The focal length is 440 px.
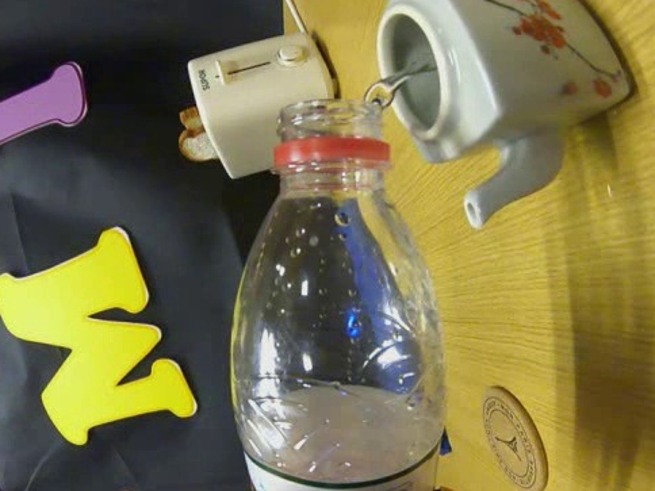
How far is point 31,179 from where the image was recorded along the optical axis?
56.1 cm

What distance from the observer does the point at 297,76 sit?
1.296 ft

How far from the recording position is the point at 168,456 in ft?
1.903

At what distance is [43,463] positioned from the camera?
57.8 centimetres

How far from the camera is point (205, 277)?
1.890 feet

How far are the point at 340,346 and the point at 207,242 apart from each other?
51.6cm

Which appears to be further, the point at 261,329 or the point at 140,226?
the point at 140,226

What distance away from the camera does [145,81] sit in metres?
0.588

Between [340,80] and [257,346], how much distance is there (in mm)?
383

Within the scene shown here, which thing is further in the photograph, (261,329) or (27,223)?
(27,223)

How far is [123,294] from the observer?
56.9 centimetres

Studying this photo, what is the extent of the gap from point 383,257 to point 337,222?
14 mm

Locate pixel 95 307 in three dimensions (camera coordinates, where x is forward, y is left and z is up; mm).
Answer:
(566, 342, -90)

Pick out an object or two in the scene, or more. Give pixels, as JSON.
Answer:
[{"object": "coaster", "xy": [514, 440]}]

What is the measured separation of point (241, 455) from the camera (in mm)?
578

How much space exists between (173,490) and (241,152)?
1.991 feet

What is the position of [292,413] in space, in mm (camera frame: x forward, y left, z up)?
(90, 8, -42)
